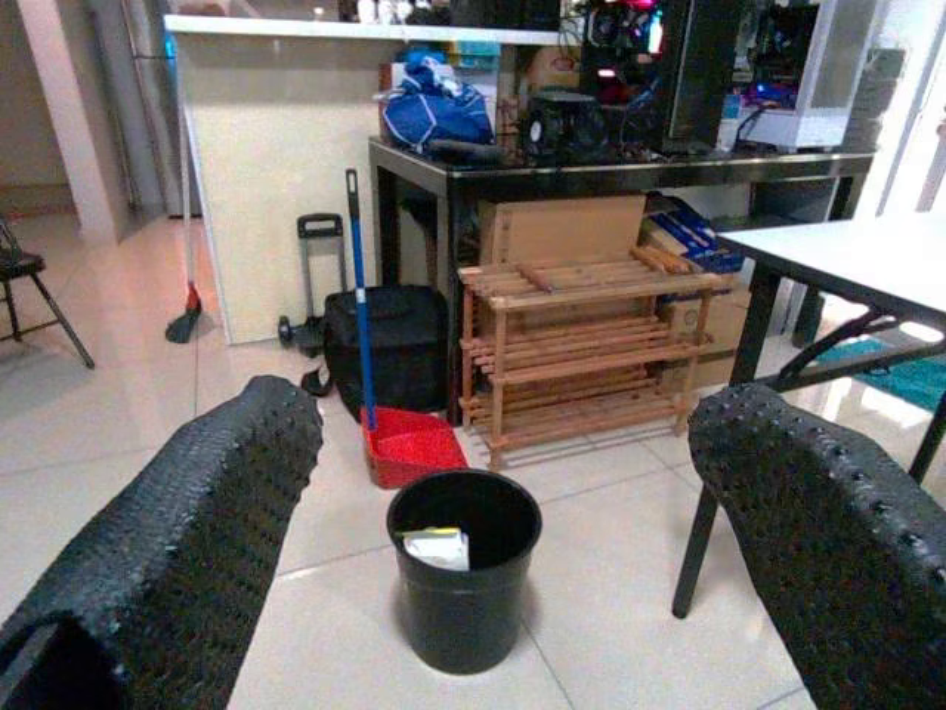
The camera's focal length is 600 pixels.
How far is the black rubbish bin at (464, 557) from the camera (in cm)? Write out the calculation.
Real span ≈ 31.1 cm
Edges: (464, 471), (464, 673)
Span in the image = 673 − 471 = 202 px
Distance = focal length × real span / span in the image = 600 × 31.1 / 202 = 92.4 cm
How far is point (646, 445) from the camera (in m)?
1.489
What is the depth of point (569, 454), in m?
1.450
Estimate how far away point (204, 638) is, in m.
0.067
